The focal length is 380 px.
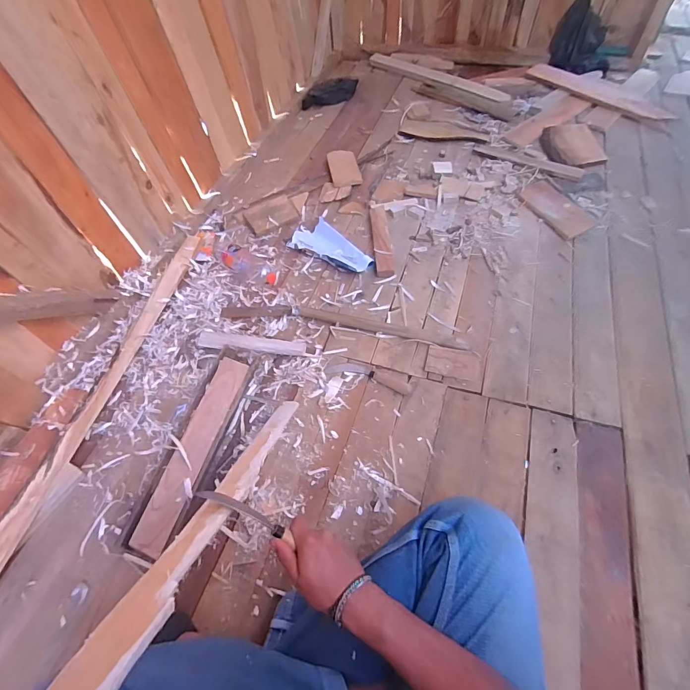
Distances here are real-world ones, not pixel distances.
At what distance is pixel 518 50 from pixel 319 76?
2.958 ft

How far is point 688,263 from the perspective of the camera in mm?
948

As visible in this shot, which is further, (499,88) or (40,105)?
(499,88)

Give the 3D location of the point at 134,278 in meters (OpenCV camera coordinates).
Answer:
(-0.565, -0.178, 1.024)

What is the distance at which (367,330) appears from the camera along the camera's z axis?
3.091 ft

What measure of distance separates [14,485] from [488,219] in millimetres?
1312

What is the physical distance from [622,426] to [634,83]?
152.5 centimetres

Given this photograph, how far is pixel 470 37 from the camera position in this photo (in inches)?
67.74

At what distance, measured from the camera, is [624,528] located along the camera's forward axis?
2.208 ft

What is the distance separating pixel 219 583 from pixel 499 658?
45.7 centimetres

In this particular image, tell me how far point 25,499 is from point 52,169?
666mm

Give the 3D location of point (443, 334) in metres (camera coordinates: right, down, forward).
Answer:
(0.241, -0.026, 0.928)

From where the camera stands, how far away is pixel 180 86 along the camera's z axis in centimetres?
107.3

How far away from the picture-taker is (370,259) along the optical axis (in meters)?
1.053

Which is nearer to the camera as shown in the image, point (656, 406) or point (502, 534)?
point (502, 534)

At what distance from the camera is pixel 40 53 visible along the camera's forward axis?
0.746m

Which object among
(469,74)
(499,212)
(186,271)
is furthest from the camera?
(469,74)

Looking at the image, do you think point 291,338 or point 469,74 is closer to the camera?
point 291,338

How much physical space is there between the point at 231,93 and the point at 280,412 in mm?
1140

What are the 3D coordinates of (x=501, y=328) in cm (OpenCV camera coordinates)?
(38.2, -4.1, 93.2)

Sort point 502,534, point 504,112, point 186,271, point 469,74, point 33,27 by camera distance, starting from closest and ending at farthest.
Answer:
1. point 502,534
2. point 33,27
3. point 186,271
4. point 504,112
5. point 469,74

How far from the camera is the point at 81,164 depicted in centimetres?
86.9

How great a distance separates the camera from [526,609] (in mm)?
461
